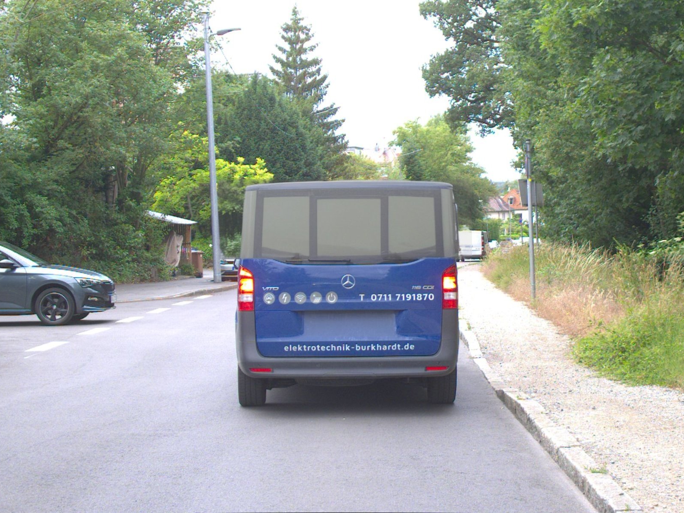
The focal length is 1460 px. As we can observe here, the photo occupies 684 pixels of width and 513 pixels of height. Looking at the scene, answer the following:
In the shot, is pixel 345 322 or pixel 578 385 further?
pixel 578 385

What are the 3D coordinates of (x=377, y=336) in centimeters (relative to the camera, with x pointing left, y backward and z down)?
(-28, -1160, 63)

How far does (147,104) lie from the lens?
38330 millimetres

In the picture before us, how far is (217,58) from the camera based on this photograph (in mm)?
44916

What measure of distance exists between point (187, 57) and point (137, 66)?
12.7 ft

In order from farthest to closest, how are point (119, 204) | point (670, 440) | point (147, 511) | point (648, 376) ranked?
point (119, 204)
point (648, 376)
point (670, 440)
point (147, 511)

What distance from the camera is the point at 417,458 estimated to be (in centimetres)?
971

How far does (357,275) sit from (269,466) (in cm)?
251

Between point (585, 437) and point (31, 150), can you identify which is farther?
point (31, 150)

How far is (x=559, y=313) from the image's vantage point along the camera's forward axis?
22.8 meters

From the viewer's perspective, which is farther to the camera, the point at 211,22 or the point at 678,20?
the point at 211,22

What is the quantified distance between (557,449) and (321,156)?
59348 mm

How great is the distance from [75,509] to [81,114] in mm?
30090

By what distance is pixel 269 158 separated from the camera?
67130 mm

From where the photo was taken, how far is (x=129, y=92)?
39595mm

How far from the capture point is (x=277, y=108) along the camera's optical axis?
6761 centimetres

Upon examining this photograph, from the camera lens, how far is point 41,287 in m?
24.2

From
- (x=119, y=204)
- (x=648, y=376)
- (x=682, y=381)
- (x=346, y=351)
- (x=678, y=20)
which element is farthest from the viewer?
(x=119, y=204)

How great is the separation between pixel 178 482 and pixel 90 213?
95.4 ft

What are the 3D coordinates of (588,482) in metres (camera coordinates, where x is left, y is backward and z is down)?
(-1.39, -8.30, 1.27)

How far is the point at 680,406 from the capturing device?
11761mm

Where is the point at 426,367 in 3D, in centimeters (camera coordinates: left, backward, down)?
(-67, -1160, 87)

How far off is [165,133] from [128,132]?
1.39 metres
